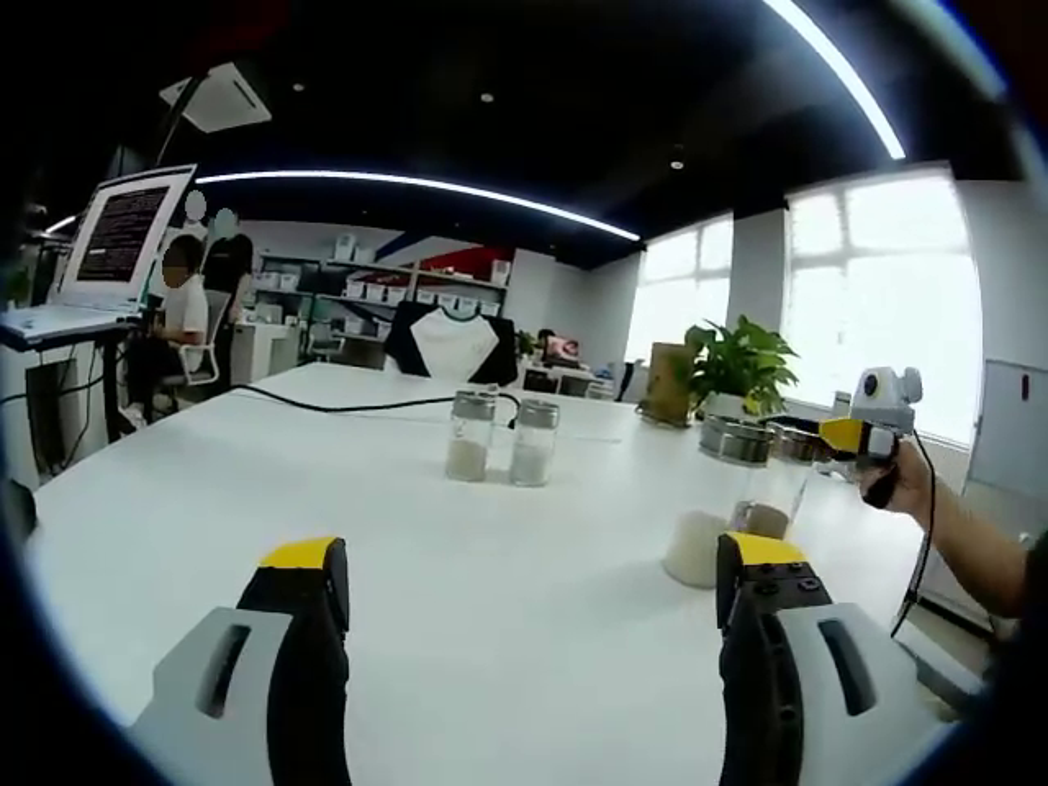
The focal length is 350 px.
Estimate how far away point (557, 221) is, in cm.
450.7
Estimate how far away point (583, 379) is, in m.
3.319
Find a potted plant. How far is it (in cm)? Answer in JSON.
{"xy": [737, 372], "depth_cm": 83.4}
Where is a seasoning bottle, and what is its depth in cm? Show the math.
Location: (541, 416)
Opposite edges: (514, 440), (553, 446)
Size in pixels = sqrt((553 - 514)^2 + (446 - 440)^2) = 39 px
Physical size ≈ 4.1 cm
Depth = focal length * physical size / size in pixels = 350 * 4.1 / 39 = 36.8 cm
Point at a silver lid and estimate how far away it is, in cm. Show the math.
Location: (470, 405)
Opposite edges: (452, 406), (495, 406)
Size in pixels = 495 - 452 = 43 px
Physical size ≈ 4.3 cm
Depth = focal length * physical size / size in pixels = 350 * 4.3 / 43 = 35.0 cm
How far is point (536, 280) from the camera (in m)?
5.165
